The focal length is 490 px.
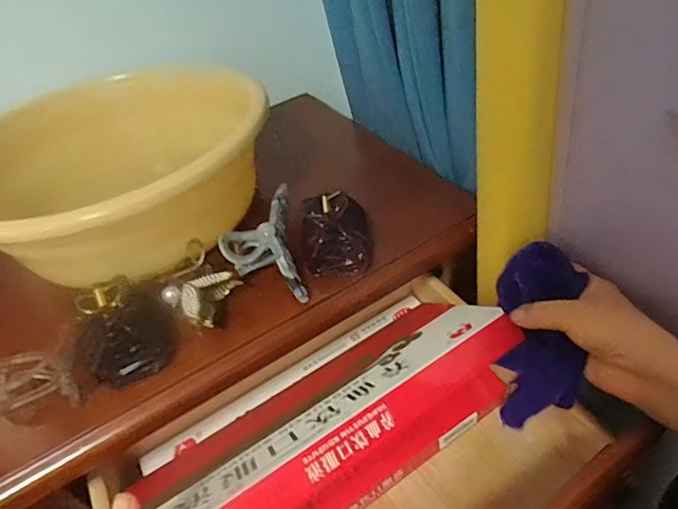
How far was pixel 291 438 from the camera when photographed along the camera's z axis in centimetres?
36.2

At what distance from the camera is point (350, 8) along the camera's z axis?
0.520m

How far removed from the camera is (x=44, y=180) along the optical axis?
1.828 ft

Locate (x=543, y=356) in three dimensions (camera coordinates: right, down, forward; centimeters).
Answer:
(16.6, 8.2, 38.0)

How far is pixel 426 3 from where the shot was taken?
16.31 inches

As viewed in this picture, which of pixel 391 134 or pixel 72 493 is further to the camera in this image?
pixel 391 134

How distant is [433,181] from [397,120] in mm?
83

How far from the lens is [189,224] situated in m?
0.533

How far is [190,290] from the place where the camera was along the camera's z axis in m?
0.410

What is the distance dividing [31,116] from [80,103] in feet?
0.152

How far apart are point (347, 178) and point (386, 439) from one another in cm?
32.5

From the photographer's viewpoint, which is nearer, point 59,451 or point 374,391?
point 374,391

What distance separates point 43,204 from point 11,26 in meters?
0.488

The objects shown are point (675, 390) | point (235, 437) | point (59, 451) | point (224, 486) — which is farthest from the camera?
point (235, 437)

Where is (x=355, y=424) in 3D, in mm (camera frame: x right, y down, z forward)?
(12, 120, 346)

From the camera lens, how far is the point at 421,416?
1.393ft

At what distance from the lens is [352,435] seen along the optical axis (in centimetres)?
34.1

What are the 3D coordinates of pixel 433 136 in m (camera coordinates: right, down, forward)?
(0.102, -0.126, 0.512)

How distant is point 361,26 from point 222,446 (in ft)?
1.493

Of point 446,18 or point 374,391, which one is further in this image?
point 446,18

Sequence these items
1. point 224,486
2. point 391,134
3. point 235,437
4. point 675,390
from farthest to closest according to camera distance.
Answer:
point 391,134 > point 235,437 > point 224,486 > point 675,390

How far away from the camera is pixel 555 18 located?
28.5 centimetres

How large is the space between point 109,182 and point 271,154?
0.666ft
